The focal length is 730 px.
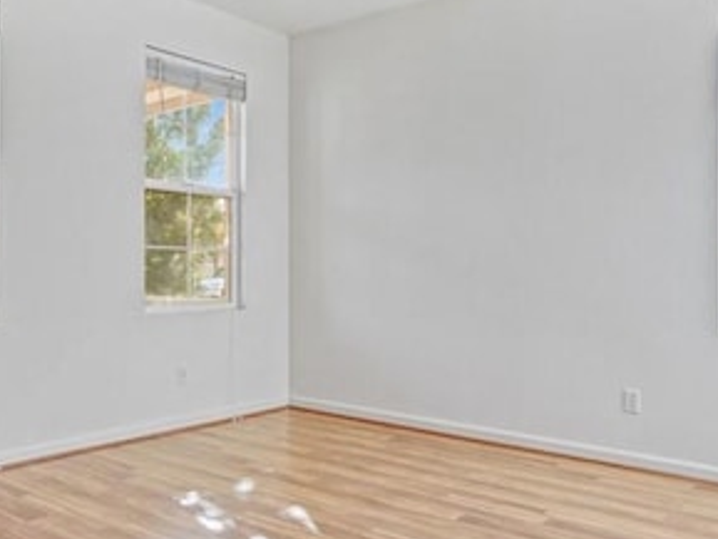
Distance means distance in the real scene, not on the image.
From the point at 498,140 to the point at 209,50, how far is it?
1982mm

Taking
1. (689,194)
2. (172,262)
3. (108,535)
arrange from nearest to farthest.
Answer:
(108,535)
(689,194)
(172,262)

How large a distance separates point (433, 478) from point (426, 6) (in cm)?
294

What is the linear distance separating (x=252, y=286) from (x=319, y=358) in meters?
0.72

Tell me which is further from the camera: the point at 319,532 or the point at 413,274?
the point at 413,274

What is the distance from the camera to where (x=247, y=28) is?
512 cm

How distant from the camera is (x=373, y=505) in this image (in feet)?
10.5

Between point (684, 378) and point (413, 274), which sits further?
point (413, 274)

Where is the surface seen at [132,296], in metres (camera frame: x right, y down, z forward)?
(-1.37, 0.16, 4.32)

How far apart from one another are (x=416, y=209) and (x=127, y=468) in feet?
7.80

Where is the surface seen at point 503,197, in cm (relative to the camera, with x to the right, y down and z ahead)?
(84, -43, 444)

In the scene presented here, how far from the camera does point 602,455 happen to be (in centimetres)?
404

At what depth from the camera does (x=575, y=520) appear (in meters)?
3.07

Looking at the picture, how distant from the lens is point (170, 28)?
14.9 ft

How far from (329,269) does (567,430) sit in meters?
1.96

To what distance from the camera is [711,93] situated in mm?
3737

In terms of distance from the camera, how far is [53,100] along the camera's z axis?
3.86 m

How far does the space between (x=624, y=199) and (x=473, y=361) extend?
1.29m

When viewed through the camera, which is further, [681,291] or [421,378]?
[421,378]

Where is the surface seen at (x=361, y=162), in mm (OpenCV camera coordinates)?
(1, -737, 5078)

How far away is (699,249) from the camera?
12.4 feet

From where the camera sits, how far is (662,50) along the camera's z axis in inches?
152

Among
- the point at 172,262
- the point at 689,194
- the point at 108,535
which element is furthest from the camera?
the point at 172,262
